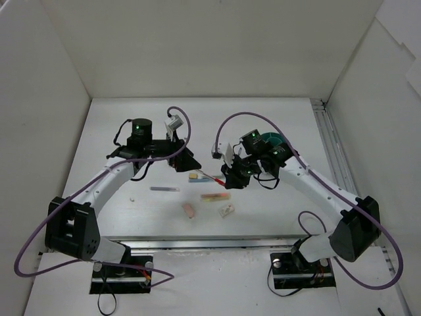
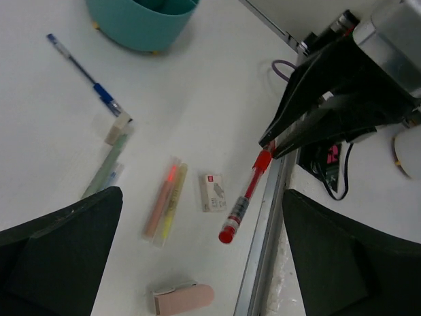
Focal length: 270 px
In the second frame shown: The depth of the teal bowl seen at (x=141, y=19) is 13.2 inches.
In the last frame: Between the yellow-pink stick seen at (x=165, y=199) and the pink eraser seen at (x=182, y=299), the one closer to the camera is the pink eraser.
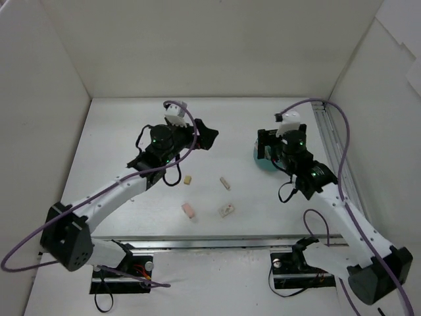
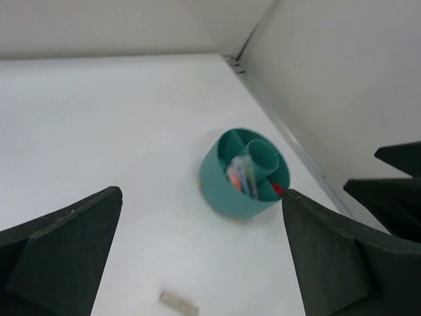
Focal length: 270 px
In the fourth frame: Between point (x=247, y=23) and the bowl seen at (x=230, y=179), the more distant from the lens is point (x=247, y=23).
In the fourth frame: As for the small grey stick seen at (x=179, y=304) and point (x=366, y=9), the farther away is point (x=366, y=9).
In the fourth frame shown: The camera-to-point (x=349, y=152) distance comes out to 27.3 inches.
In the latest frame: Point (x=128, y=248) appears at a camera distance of 14.9 inches.
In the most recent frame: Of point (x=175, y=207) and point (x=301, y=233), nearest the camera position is point (x=301, y=233).
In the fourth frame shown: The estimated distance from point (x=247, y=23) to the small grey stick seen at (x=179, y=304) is 27.9 inches.
